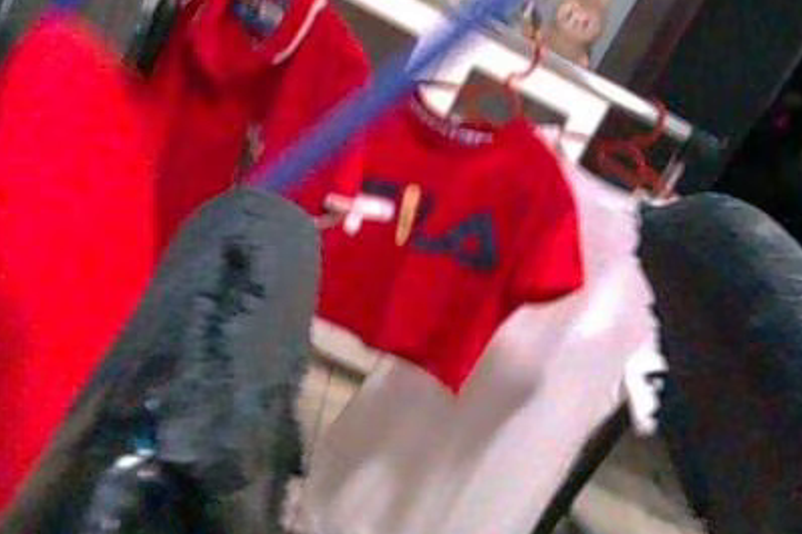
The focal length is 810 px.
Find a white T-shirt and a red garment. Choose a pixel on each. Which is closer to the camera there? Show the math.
White T-shirt: pixel (430, 482), depth ~ 110.3 cm
Red garment: pixel (478, 242), depth ~ 94.6 cm
Comparison: 94.6 < 110.3
Answer: red garment
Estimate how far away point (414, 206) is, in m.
0.965
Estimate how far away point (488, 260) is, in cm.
93.9
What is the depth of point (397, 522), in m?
1.120
